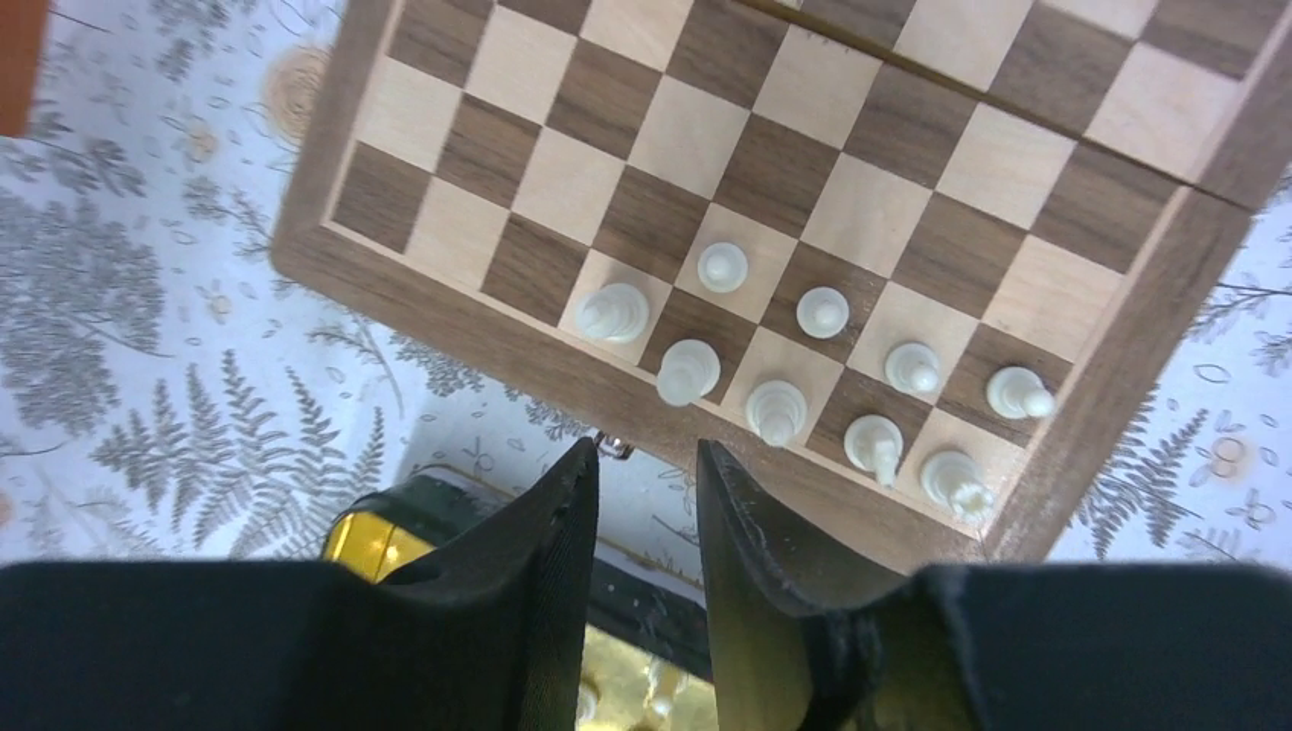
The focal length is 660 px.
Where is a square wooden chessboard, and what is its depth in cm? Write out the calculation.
Location: (553, 140)
Endpoints: (285, 274), (1205, 294)
Size in the image = √((1205 − 285)² + (294 − 274)²) = 920 px
Actual size ≈ 30.2 cm
Depth = focal length × actual size ÷ size in the image = 660 × 30.2 ÷ 920 = 21.7 cm
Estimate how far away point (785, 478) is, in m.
0.220
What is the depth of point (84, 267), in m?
0.283
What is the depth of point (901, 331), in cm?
20.8
